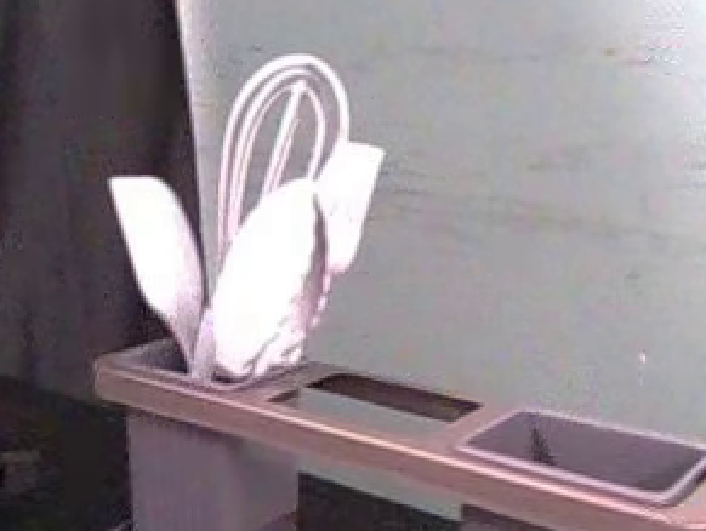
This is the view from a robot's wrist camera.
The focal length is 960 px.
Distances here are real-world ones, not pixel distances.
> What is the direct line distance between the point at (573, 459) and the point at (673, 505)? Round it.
Around 0.06 m.
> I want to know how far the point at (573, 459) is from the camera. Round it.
Around 0.32 m.
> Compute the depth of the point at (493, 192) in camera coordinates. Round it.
Around 0.92 m.
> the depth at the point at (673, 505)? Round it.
Around 0.26 m.
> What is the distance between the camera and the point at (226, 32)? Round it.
Around 1.06 m.
